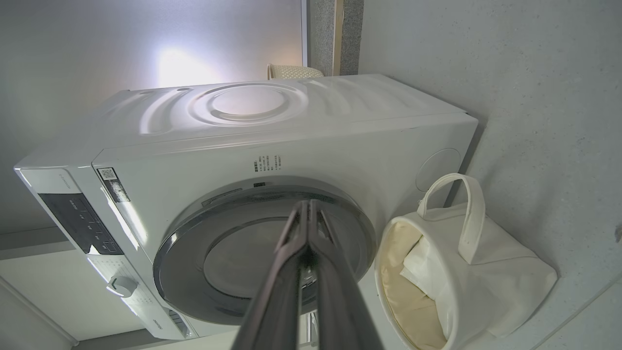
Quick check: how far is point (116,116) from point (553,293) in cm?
86.8 cm
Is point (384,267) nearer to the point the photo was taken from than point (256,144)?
no
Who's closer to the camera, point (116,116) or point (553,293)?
point (553,293)
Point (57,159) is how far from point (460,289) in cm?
64.5 cm
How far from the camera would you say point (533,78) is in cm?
40.2 cm
